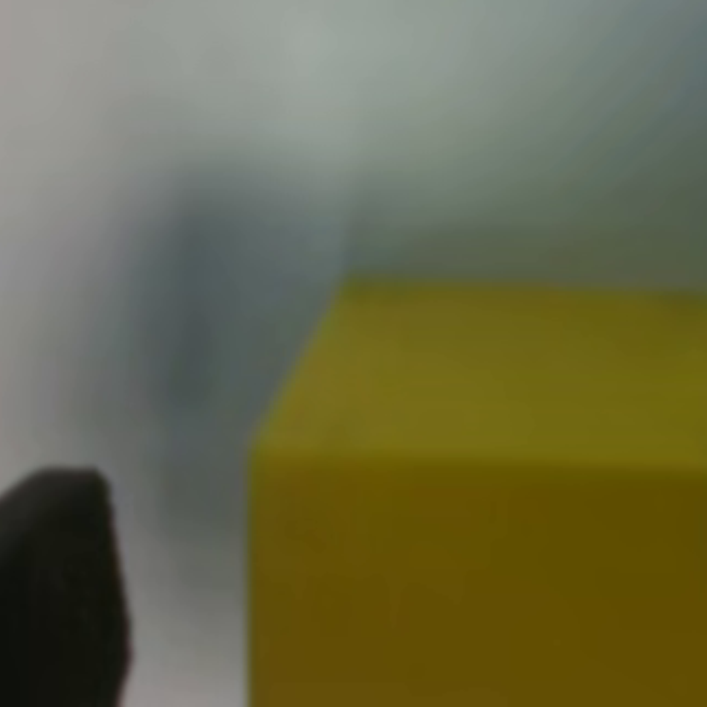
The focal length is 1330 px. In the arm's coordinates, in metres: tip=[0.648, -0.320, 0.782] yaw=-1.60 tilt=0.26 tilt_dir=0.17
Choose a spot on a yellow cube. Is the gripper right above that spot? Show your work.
Yellow cube: pixel (530, 489)
Where the gripper would land: (581, 515)
Offset right in the picture ≈ -0.003 m
Offset up in the picture ≈ 0.014 m
Picture right, in the arm's axes = (cos(yaw), sin(yaw)) = (cos(-1.60), sin(-1.60)) = (-0.029, -1.000)
Picture up, in the arm's axes = (-sin(yaw), cos(yaw)) = (1.000, -0.029)
Move = offset right × picture right + offset up × picture up = -0.003 × (-0.029, -1.000) + 0.014 × (1.000, -0.029) = (0.014, 0.003) m
Target = tip + move = (0.648, -0.320) + (0.014, 0.003) = (0.662, -0.317) m
Length of the move = √(0.014² + 0.003²) = 0.014 m
Lined up (within 0.02 m)? 0.014 < 0.02, so yes
